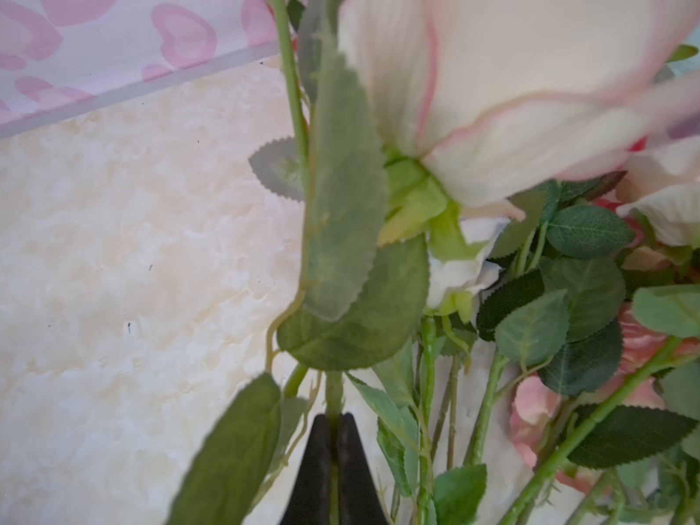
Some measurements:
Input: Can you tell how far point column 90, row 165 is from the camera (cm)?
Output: About 26.5cm from the camera.
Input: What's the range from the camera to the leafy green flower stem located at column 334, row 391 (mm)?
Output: Depth: 89mm.
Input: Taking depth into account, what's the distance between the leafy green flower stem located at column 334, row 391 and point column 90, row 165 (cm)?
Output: Just about 32.6cm.
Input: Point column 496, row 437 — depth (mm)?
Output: 206mm or so.
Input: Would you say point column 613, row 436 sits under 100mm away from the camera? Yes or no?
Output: no
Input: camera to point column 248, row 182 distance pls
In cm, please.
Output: Around 25.7cm.
